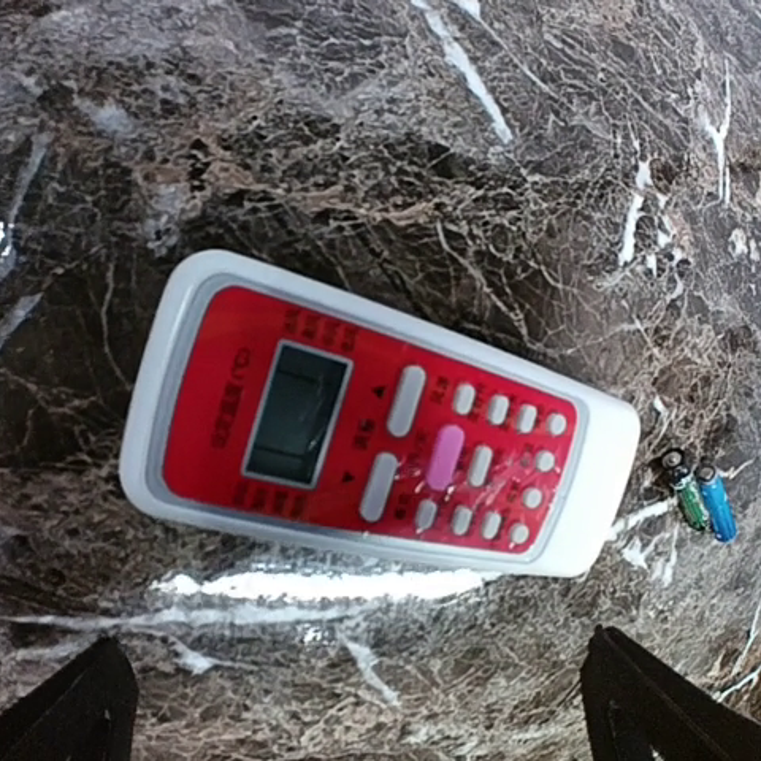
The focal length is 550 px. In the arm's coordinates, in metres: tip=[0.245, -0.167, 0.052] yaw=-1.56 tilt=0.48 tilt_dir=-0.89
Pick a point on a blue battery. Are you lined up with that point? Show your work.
Blue battery: at (712, 487)
Going straight down, the gripper lands at: (300, 583)
Offset right in the image ≈ 0.159 m
Offset up in the image ≈ 0.000 m
Image right, in the arm's axes = (cos(yaw), sin(yaw)) = (cos(-1.56), sin(-1.56)) = (0.011, -1.000)
Image up, in the arm's axes = (-sin(yaw), cos(yaw)) = (1.000, 0.011)
Move = offset right × image right + offset up × image up = 0.159 × (0.011, -1.000) + 0.000 × (1.000, 0.011) = (0.002, -0.159) m
New position = tip + move = (0.245, -0.167) + (0.002, -0.159) = (0.247, -0.326) m
Distance to move = √(0.002² + (-0.159)²) = 0.159 m
Lined up (within 0.02 m)? 0.159 ≥ 0.02, so no
